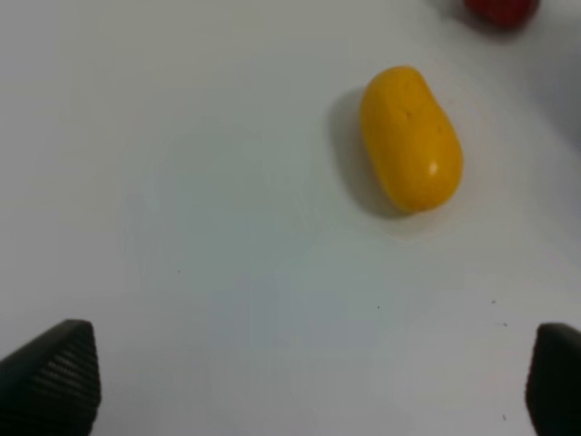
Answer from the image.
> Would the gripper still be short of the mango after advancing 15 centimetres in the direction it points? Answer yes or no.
Yes.
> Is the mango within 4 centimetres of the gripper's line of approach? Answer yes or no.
No.
